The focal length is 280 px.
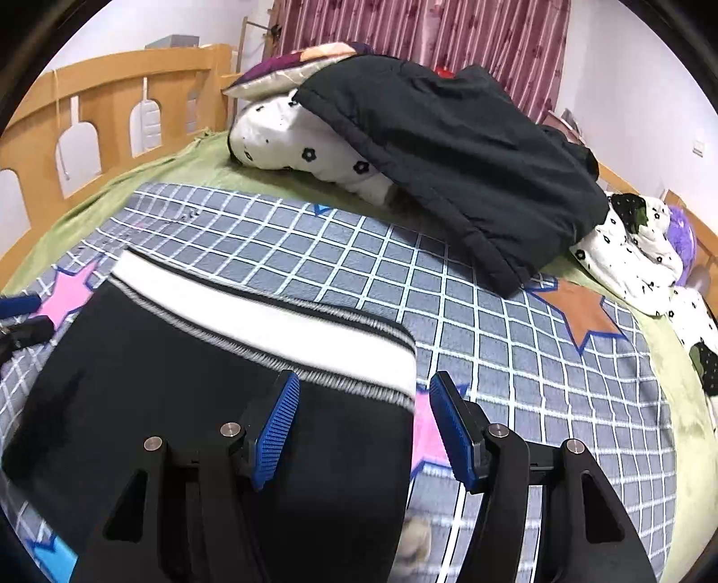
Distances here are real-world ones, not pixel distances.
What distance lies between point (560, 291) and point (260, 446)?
0.453m

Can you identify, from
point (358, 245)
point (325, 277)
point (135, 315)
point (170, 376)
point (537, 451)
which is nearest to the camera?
point (537, 451)

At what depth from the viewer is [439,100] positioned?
0.328 metres

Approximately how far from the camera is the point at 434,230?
15.79 inches

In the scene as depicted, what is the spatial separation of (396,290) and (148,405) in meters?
0.264

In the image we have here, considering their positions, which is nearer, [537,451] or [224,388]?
[537,451]

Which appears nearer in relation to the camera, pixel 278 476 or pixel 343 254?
pixel 278 476

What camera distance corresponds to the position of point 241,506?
0.155 ft

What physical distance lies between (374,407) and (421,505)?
3.61 inches

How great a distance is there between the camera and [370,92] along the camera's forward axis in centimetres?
31.9

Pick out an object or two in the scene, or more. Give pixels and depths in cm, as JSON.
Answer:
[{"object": "waistband", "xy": [269, 323], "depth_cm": 17.0}, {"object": "black jacket", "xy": [448, 148], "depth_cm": 30.6}, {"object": "pants", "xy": [179, 381], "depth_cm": 14.5}, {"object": "checked spread", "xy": [515, 350], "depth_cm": 27.0}]

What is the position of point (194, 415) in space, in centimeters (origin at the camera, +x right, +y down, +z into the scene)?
(-10.1, 6.5, 13.3)

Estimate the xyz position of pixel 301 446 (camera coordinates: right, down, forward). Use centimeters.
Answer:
(-3.3, 7.4, 13.0)

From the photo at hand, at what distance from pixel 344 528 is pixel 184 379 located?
5.12 inches

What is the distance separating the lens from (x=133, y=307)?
175mm

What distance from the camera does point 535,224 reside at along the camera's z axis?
0.302m

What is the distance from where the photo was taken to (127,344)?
6.05 inches

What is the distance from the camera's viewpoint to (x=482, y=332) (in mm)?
281
